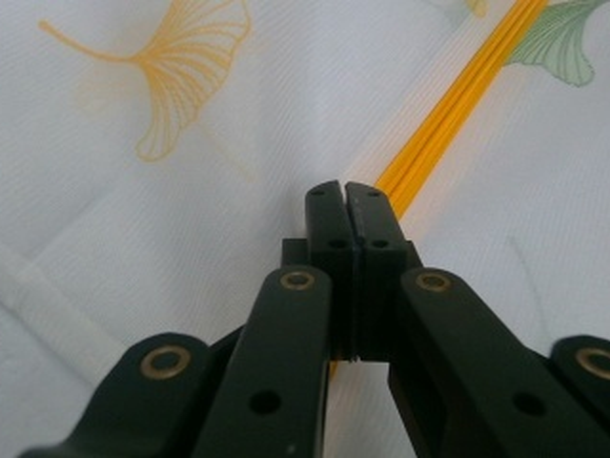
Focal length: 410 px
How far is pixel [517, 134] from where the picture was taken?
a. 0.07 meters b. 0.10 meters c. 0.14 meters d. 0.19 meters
c. 0.14 meters
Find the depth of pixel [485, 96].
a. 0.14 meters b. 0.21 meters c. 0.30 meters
a. 0.14 meters
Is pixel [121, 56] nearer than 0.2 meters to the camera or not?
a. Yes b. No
a. Yes
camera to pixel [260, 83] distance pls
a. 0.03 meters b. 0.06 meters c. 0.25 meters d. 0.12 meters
d. 0.12 meters
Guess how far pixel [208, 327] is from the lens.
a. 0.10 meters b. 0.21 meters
a. 0.10 meters
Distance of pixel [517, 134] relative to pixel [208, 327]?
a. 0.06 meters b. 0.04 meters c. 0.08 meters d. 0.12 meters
d. 0.12 meters
